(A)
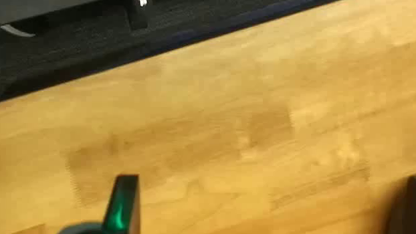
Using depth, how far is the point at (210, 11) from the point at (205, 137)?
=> From the point at (210, 11) to the point at (205, 137) it is 92.4 cm.
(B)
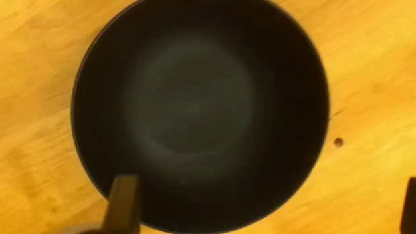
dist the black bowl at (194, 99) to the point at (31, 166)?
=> As the crow flies, the black bowl at (194, 99) to the point at (31, 166) is 14.8 cm.
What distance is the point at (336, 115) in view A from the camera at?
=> The point at (336, 115) in view A sits 61.0 cm from the camera.
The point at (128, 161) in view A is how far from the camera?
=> The point at (128, 161) in view A lies at roughly 57.3 cm from the camera.
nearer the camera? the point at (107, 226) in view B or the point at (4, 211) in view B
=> Of the point at (107, 226) in view B and the point at (4, 211) in view B, the one in front from the camera's view is the point at (107, 226) in view B.
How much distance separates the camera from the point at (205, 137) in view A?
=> From where the picture was taken, the point at (205, 137) in view A is about 58.5 cm away.
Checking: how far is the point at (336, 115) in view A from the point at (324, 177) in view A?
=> As the crow flies, the point at (336, 115) in view A to the point at (324, 177) in view A is 7.7 cm.
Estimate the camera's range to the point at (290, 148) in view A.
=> The depth at the point at (290, 148) in view A is 60.5 cm.
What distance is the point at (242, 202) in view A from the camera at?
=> The camera sees the point at (242, 202) in view A at a depth of 60.2 cm.
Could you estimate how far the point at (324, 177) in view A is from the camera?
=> The point at (324, 177) in view A lies at roughly 61.7 cm from the camera.
